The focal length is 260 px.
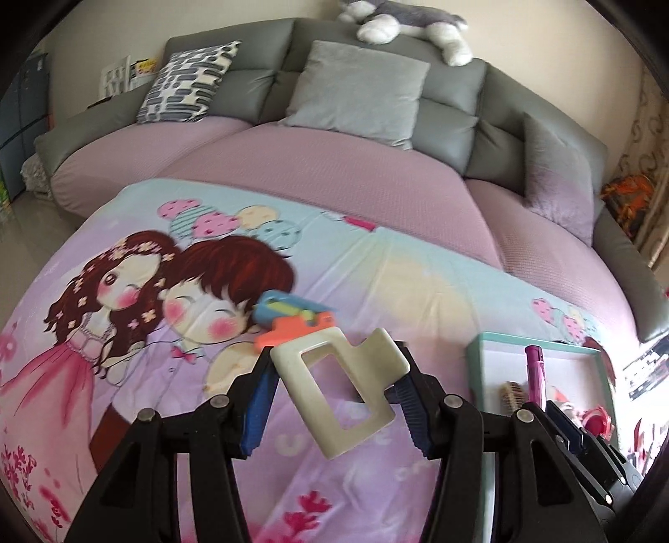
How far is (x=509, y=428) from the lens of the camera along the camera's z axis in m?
0.061

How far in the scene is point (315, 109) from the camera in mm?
615

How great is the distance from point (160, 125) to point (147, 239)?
2.497 feet

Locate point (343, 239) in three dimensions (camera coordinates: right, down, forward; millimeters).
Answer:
(13, -62, 326)

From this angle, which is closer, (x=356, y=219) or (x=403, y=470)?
(x=403, y=470)

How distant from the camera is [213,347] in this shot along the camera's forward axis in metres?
0.207

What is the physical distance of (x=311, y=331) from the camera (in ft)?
0.697

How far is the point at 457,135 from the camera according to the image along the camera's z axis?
70.6 cm

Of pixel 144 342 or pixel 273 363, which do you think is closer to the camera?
pixel 273 363

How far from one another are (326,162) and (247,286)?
14.40 inches

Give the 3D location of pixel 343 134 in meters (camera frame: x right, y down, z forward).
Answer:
(0.029, -0.435, 0.636)

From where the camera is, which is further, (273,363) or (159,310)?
(159,310)

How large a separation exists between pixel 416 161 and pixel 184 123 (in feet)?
2.580

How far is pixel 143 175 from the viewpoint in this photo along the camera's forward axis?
0.454 meters

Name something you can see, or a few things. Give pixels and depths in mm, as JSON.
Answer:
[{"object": "cream clip", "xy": [341, 391], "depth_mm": 203}, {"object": "cartoon bedsheet", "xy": [126, 376], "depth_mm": 164}]

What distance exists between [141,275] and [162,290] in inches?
1.53

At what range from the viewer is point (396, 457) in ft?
0.558

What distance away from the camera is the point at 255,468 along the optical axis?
14.9 centimetres
